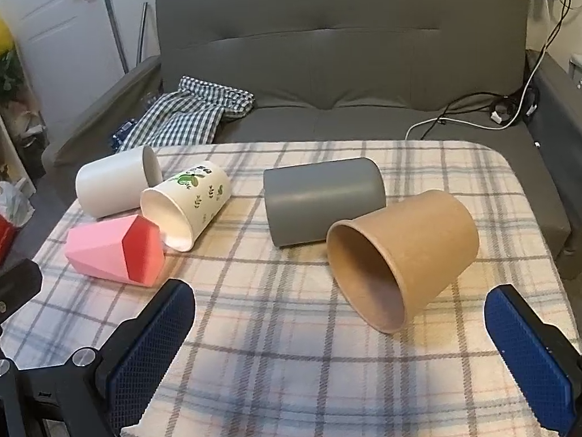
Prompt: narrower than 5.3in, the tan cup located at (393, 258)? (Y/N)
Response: Y

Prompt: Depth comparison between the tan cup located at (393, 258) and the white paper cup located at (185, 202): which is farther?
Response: The white paper cup

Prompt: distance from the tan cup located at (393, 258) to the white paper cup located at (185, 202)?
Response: 19.5cm

